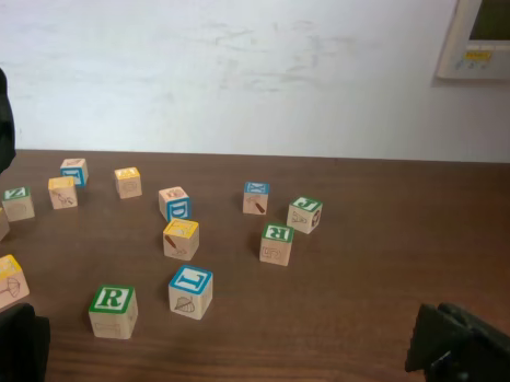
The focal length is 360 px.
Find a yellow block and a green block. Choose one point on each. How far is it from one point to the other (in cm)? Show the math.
Yellow block: pixel (0, 268), depth: about 32.7 cm
Green block: pixel (112, 299), depth: about 28.7 cm
Difference in the image plane: about 11.6 cm
Depth difference = 32.7 - 28.7 = 4.0 cm
Straight-line distance = sqrt(difference in the image plane^2 + depth difference^2) = sqrt(11.6^2 + 4.0^2) = 12.3 cm
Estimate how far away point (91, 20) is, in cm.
54.9
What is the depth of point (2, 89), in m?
0.198
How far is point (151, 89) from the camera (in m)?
0.602
